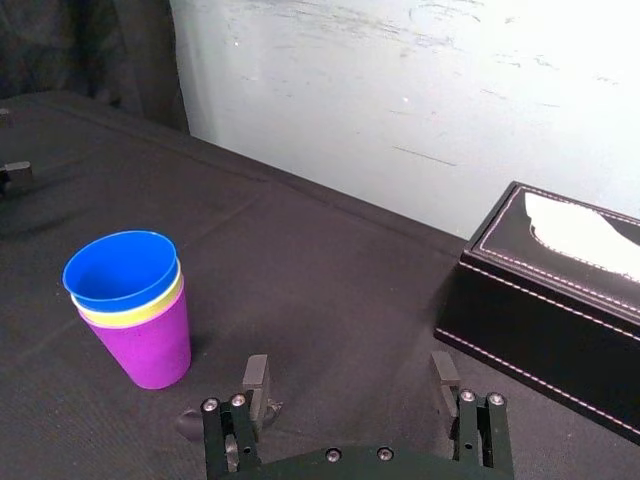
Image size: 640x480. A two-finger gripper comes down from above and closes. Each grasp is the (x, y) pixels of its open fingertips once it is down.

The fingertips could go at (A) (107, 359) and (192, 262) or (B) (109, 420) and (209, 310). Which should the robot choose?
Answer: A

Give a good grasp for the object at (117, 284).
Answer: [[61, 323], [199, 273]]

